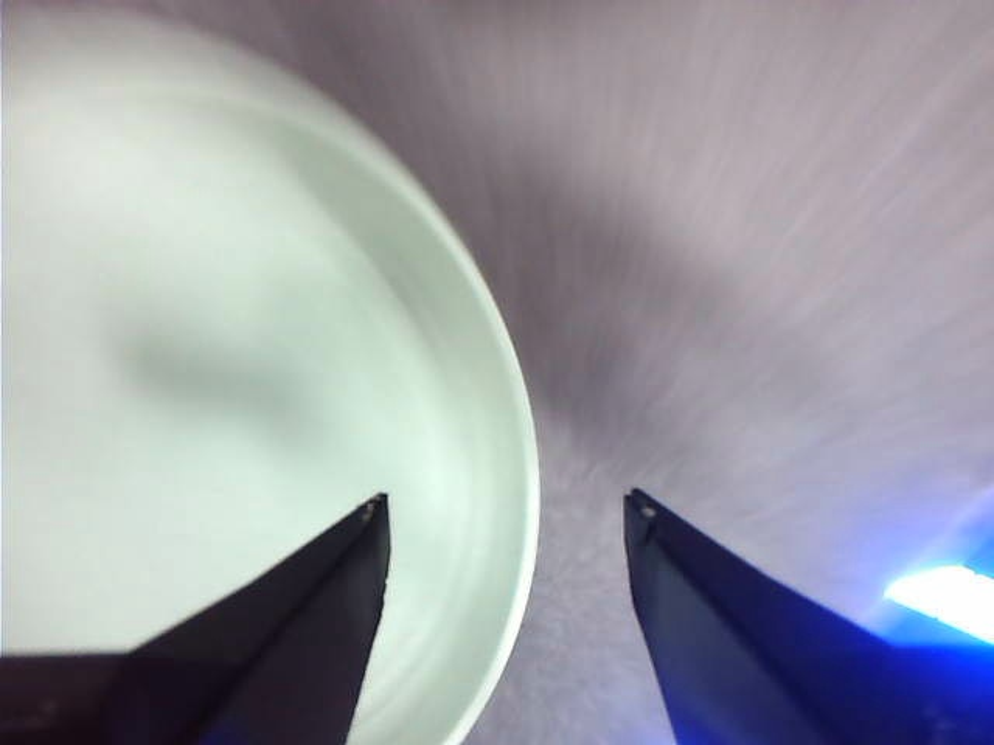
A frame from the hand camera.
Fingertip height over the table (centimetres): 4.9
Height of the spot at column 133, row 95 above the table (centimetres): 1.7
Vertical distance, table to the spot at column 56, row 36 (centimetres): 2.3
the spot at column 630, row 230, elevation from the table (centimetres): 0.0
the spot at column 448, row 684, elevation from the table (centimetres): 1.7
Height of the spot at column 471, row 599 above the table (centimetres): 1.5
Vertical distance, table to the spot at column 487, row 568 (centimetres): 1.7
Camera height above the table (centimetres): 17.8
